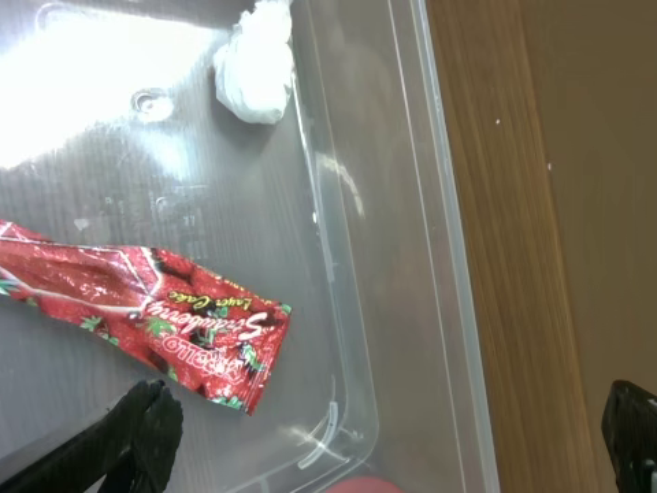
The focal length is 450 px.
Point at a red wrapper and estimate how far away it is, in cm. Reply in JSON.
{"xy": [133, 308], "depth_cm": 19.2}
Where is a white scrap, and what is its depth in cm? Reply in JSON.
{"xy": [258, 69], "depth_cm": 22.6}
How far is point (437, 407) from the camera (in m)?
0.211
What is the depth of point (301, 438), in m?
0.248
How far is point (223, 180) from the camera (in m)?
0.238
